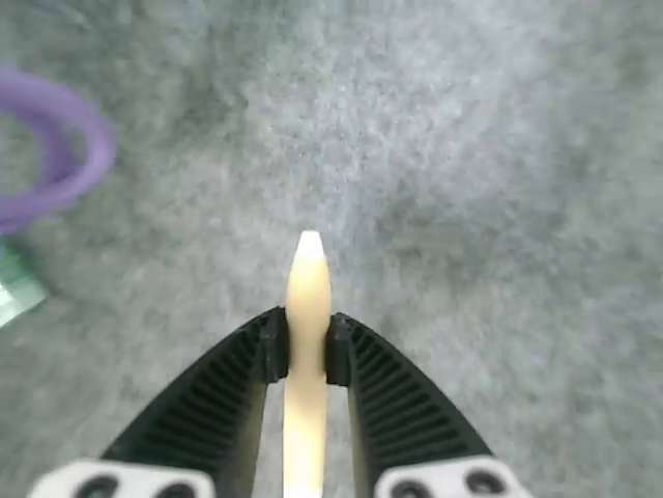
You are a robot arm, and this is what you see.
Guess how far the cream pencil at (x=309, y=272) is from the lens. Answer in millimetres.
roughly 118 mm
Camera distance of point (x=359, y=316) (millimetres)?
roughly 175 mm
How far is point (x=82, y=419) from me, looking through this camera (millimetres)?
roughly 182 mm
